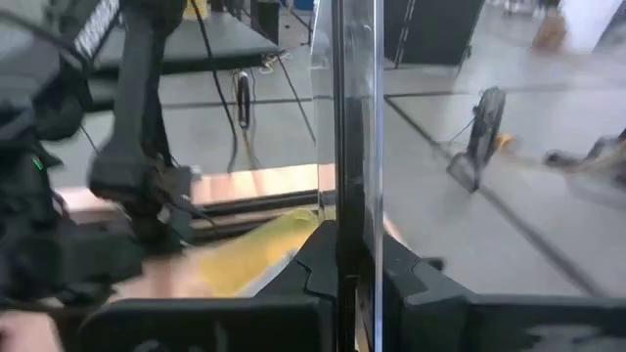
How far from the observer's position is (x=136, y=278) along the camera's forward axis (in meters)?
0.327

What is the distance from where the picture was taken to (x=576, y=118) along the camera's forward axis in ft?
10.513

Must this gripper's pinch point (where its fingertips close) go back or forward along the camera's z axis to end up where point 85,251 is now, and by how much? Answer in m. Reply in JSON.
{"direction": "forward", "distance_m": 0.140}

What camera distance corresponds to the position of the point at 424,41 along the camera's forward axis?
3986 millimetres

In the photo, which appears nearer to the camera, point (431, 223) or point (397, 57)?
point (431, 223)

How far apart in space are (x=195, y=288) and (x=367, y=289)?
0.443m

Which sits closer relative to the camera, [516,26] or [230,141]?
[230,141]

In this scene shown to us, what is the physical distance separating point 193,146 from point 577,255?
8.405 feet

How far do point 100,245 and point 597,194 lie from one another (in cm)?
297.7

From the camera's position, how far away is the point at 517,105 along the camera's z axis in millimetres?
3397

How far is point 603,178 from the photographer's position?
2.432 metres

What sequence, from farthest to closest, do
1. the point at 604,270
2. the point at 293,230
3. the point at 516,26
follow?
the point at 516,26 → the point at 604,270 → the point at 293,230

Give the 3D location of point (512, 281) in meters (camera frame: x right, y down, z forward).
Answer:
(1.011, 0.521, 1.621)

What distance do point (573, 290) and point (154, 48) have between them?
206.1 centimetres

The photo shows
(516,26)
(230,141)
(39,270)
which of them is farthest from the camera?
(516,26)

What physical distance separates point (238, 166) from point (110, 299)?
1970 mm

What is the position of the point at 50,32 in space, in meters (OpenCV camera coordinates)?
(-0.247, -0.137, 0.295)

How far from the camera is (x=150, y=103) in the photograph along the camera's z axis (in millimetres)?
440

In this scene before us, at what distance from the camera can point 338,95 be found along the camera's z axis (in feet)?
0.250

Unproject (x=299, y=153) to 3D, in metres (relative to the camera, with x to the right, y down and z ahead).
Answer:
(-0.113, -0.201, 2.439)

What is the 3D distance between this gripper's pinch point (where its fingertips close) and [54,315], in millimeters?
309

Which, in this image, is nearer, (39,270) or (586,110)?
(39,270)

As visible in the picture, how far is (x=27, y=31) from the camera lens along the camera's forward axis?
0.293 meters

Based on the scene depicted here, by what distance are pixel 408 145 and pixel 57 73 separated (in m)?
2.554

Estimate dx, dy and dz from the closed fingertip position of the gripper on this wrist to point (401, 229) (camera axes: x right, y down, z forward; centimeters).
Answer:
(49.4, 27.1, 174.2)

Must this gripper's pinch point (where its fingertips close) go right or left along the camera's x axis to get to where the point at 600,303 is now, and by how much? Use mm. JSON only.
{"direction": "right", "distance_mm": 22}

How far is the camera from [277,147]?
2.480 metres
